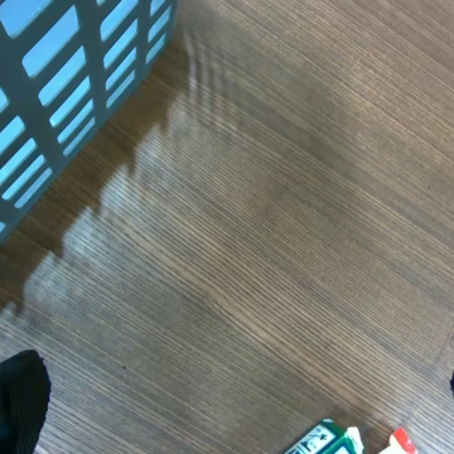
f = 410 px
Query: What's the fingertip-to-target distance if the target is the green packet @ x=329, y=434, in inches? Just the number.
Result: 7.1
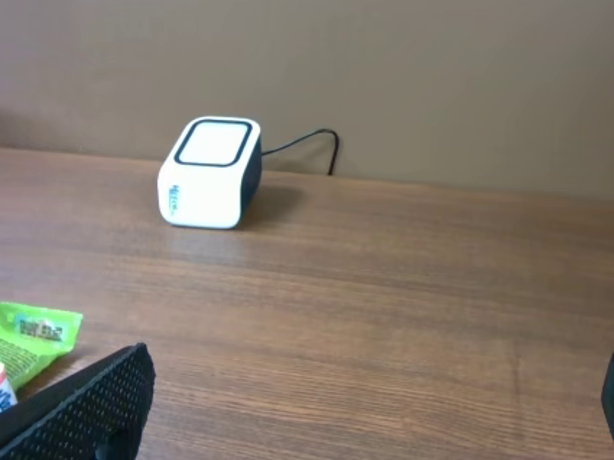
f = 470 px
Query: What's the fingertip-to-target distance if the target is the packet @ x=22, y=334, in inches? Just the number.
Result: 13.5
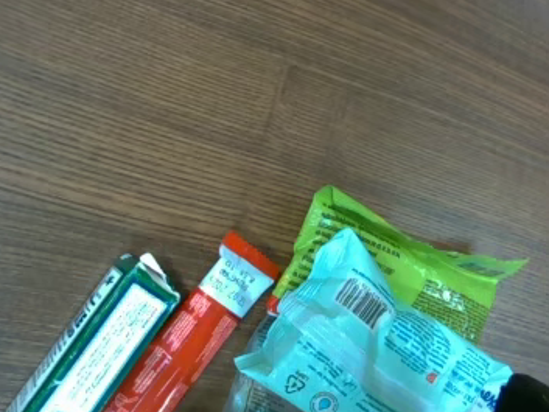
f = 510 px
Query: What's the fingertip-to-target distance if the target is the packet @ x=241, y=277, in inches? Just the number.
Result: 5.8
